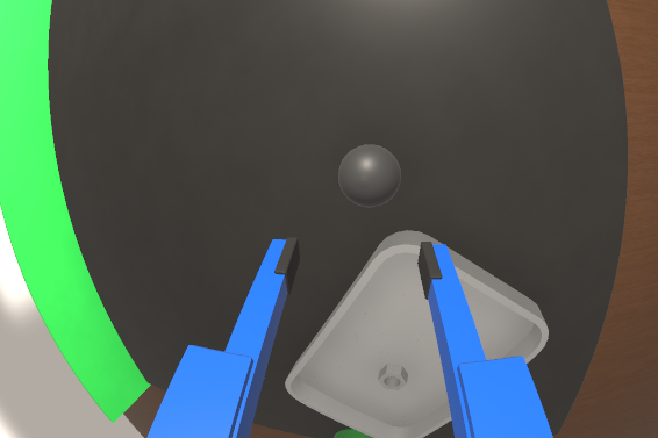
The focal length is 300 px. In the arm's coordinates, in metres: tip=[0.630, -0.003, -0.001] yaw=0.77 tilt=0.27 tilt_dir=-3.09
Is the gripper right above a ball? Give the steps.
Ball: pixel (369, 176)
Where the gripper would land: (384, 203)
Gap right in the image ≈ -0.007 m
Gap up in the image ≈ 0.021 m
Image right, in the arm's axes = (cos(yaw), sin(yaw)) = (cos(0.77), sin(0.77)) = (0.718, 0.696)
Image up, in the arm's axes = (-sin(yaw), cos(yaw)) = (-0.696, 0.718)
Move = gap right × image right + gap up × image up = -0.007 × (0.718, 0.696) + 0.021 × (-0.696, 0.718) = (-0.020, 0.010) m
New position = tip + move = (0.630, -0.003) + (-0.020, 0.010) = (0.610, 0.007) m
Distance to move = √((-0.020)² + 0.010²) = 0.022 m
Lined up (within 0.02 m)? 0.022 ≥ 0.02, so no
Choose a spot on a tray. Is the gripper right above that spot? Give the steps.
Tray: pixel (405, 342)
Where the gripper would land: (384, 203)
Gap right in the image ≈ 0.027 m
Gap up in the image ≈ -0.140 m
Image right, in the arm's axes = (cos(yaw), sin(yaw)) = (cos(0.77), sin(0.77)) = (0.718, 0.696)
Image up, in the arm's axes = (-sin(yaw), cos(yaw)) = (-0.696, 0.718)
Move = gap right × image right + gap up × image up = 0.027 × (0.718, 0.696) + (-0.140) × (-0.696, 0.718) = (0.117, -0.082) m
New position = tip + move = (0.630, -0.003) + (0.117, -0.082) = (0.747, -0.085) m
Distance to move = √(0.117² + (-0.082)²) = 0.143 m
Lined up (within 0.02 m)? 0.143 ≥ 0.02, so no
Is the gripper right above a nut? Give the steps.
Nut: pixel (392, 381)
Where the gripper would land: (384, 203)
Gap right in the image ≈ 0.021 m
Gap up in the image ≈ -0.196 m
Image right, in the arm's axes = (cos(yaw), sin(yaw)) = (cos(0.77), sin(0.77)) = (0.718, 0.696)
Image up, in the arm's axes = (-sin(yaw), cos(yaw)) = (-0.696, 0.718)
Move = gap right × image right + gap up × image up = 0.021 × (0.718, 0.696) + (-0.196) × (-0.696, 0.718) = (0.151, -0.126) m
New position = tip + move = (0.630, -0.003) + (0.151, -0.126) = (0.781, -0.129) m
Distance to move = √(0.151² + (-0.126)²) = 0.197 m
Lined up (within 0.02 m)? 0.197 ≥ 0.02, so no
